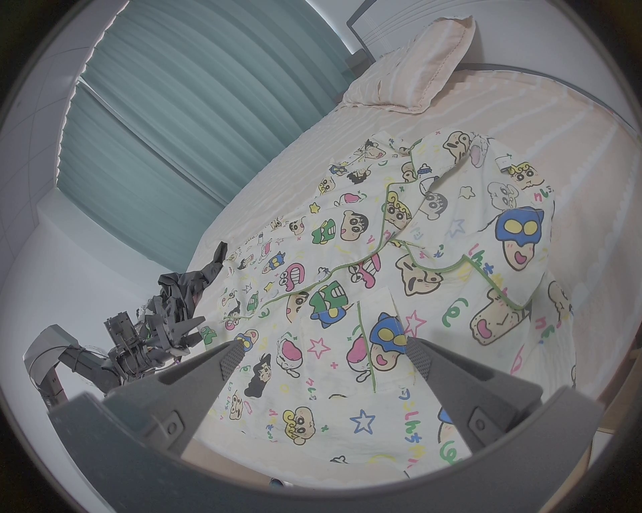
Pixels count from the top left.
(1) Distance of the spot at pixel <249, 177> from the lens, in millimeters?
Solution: 1446 mm
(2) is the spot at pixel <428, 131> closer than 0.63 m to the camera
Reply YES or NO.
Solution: YES
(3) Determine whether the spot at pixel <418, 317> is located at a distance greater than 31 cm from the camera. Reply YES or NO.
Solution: NO
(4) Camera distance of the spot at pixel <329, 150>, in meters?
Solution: 0.488 m
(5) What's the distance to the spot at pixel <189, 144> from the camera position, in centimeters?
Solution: 111.8 cm
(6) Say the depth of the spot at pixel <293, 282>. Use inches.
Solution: 10.2 in
